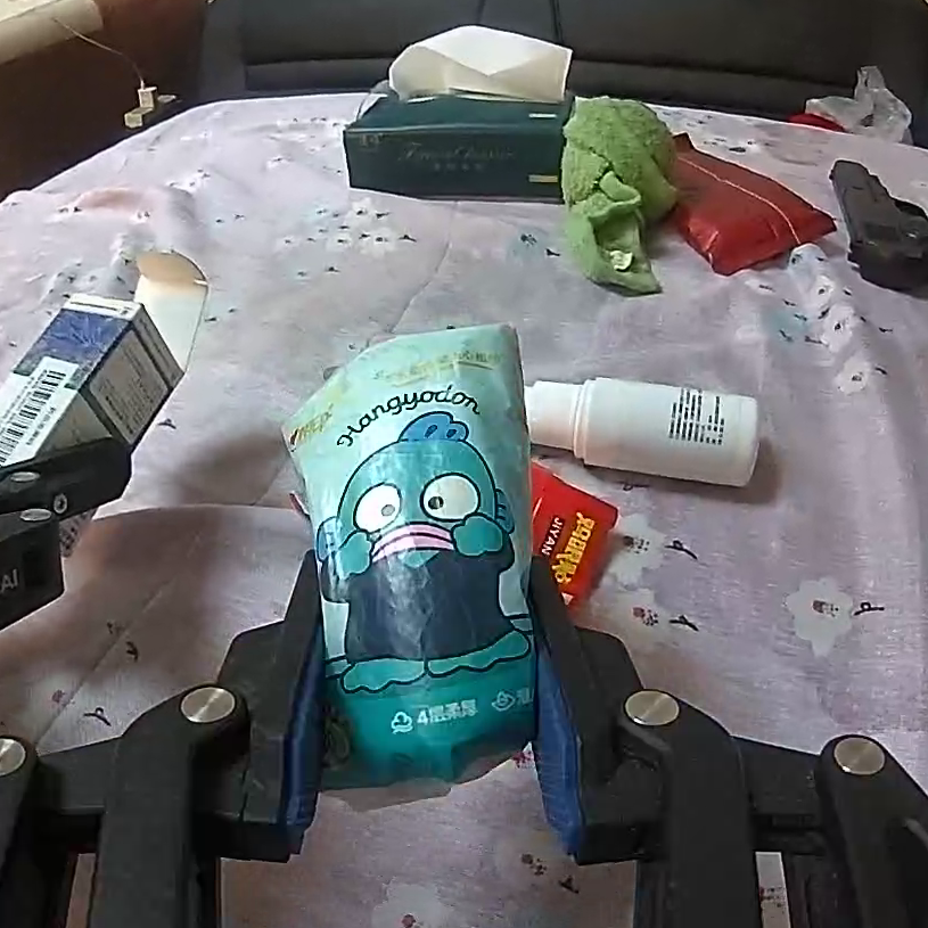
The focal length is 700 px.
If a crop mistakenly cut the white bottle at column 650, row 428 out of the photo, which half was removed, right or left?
right
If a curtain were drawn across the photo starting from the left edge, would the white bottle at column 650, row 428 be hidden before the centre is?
no
